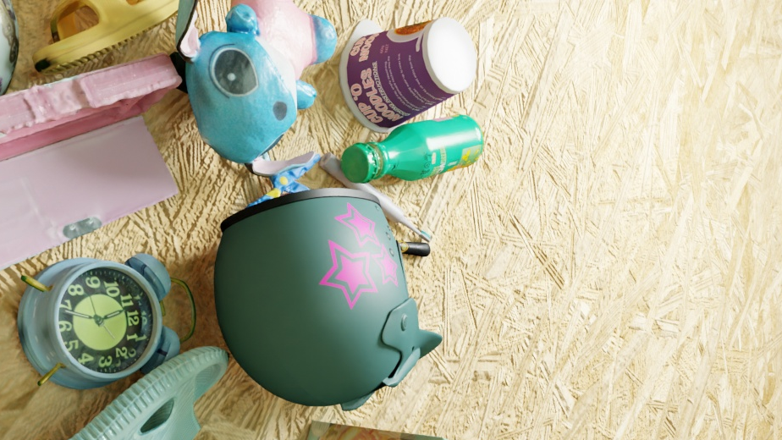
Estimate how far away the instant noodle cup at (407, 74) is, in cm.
89.6
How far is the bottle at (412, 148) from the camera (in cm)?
92.4
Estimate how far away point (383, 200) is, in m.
0.918
